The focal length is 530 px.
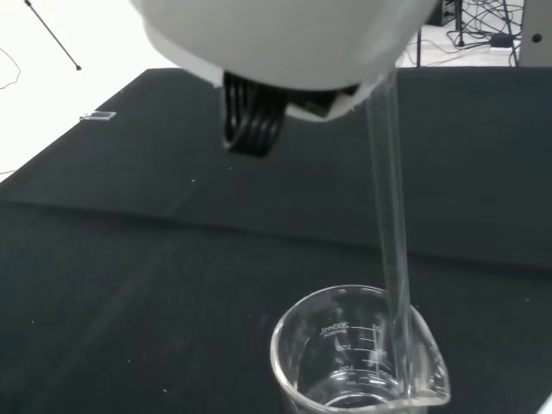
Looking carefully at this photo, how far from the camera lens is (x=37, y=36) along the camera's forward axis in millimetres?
3719

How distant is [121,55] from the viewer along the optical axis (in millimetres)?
3174

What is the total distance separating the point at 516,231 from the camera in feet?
1.320

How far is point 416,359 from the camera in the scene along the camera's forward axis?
238 millimetres

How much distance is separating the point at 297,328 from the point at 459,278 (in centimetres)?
17.4

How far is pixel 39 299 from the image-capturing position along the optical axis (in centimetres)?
42.3

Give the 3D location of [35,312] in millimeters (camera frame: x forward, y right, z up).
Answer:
(412, -188, -81)

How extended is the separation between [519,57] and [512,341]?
6.289 feet

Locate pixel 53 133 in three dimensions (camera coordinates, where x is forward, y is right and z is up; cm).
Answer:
(246.2, -104.4, 34.6)

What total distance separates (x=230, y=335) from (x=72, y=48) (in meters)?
3.483

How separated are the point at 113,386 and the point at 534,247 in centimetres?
30.8

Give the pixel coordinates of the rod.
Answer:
(390, 224)

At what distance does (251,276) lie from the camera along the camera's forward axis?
406mm

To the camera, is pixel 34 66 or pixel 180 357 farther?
pixel 34 66

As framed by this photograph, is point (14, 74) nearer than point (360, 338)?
No

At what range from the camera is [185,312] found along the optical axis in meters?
0.387

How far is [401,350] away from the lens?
0.251 m

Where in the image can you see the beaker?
[359,363]

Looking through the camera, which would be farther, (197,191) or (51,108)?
(51,108)
